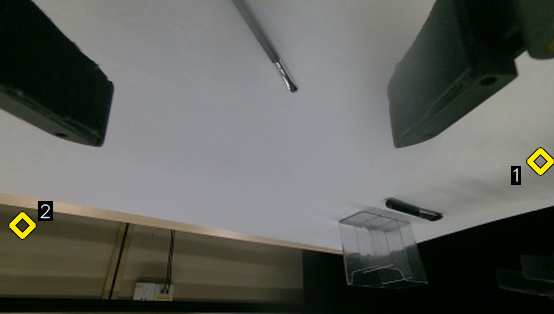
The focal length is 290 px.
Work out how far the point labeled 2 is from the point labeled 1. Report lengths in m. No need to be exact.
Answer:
1.68 m.
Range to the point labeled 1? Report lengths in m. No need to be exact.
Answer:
0.34 m.
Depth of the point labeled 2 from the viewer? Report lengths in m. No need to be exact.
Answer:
1.21 m.
